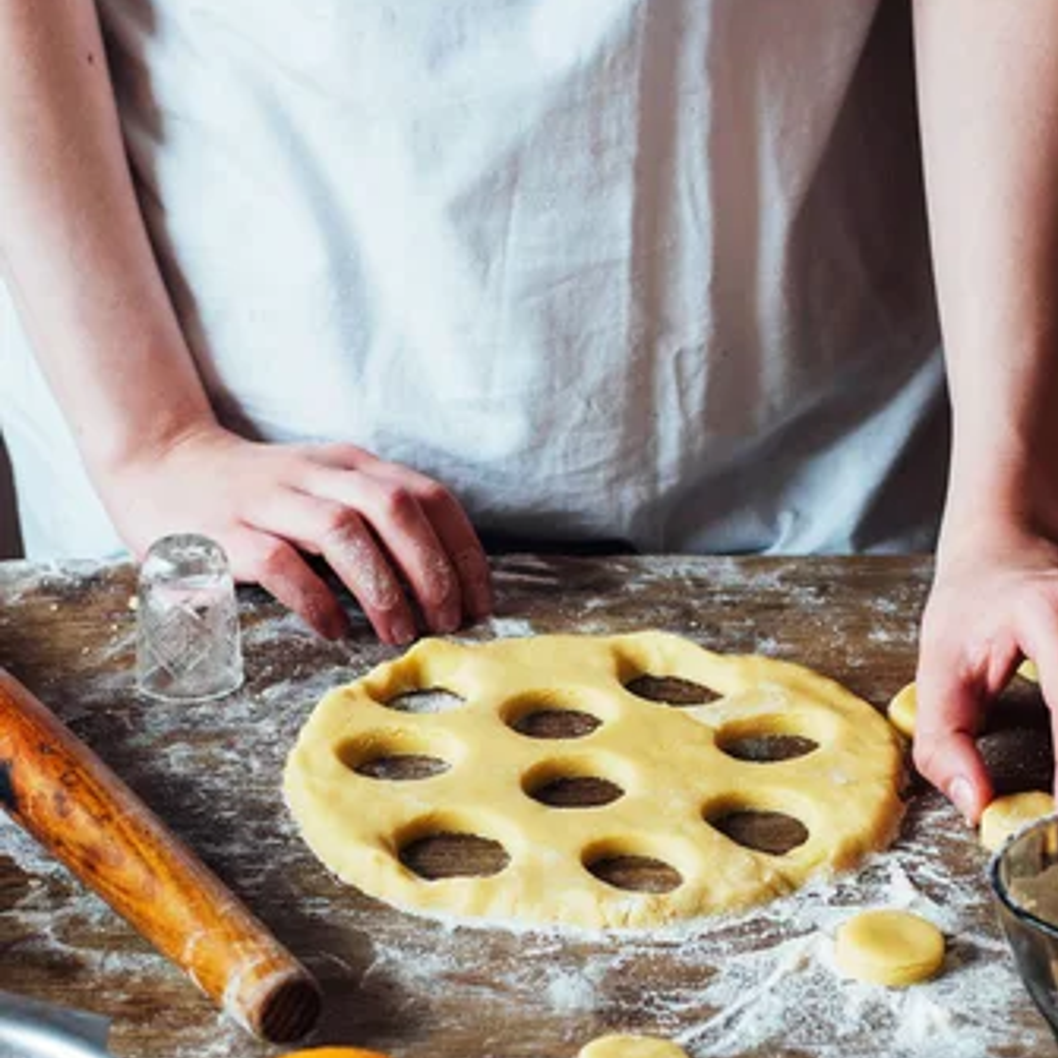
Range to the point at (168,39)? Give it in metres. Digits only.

1.52

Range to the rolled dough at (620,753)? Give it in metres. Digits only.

1.37

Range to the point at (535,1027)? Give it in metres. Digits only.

1.19

